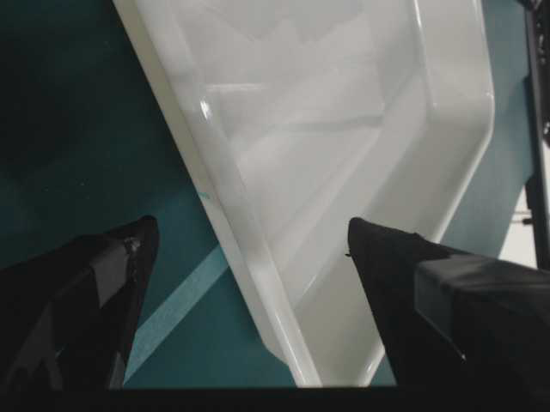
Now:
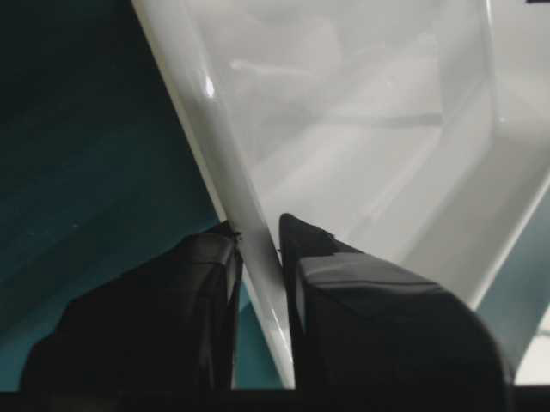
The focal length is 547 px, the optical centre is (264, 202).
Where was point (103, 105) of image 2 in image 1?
[109, 76]
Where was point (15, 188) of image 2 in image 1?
[38, 146]
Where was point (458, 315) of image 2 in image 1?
on the gripper
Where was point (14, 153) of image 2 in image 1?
[37, 114]
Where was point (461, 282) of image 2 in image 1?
hidden
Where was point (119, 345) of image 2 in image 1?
on the gripper
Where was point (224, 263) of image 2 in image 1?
on the gripper
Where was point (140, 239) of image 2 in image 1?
[143, 199]
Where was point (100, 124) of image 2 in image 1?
[106, 93]
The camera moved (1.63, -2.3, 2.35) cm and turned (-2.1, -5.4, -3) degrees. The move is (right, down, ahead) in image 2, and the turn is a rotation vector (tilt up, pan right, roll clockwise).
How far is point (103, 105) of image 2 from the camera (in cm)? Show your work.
In image 1: (109, 76)
Lens distortion: small
Corrected for the turn = (109, 76) rotated by (2.1, 5.4, 3) degrees = (169, 51)
Disparity in x = 169 − 103 = 66 px
Pixels from centre = 169 − 264 = -95 px
Depth = (focal length × move right − pixels from centre × move ahead) ÷ disparity = (547 × 1.63 − (-95) × 2.35) ÷ 66 = (891.61 − (-223.25)) ÷ 66 = 1114.86 ÷ 66 = 16.9 cm
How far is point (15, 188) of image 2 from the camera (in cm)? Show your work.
In image 1: (38, 146)
Lens distortion: small
Corrected for the turn = (38, 146) rotated by (2.1, 5.4, 3) degrees = (99, 118)
Disparity in x = 99 − 15 = 84 px
Pixels from centre = 99 − 264 = -165 px
Depth = (focal length × move right − pixels from centre × move ahead) ÷ disparity = (547 × 1.63 − (-165) × 2.35) ÷ 84 = (891.61 − (-387.75)) ÷ 84 = 1279.36 ÷ 84 = 15.2 cm
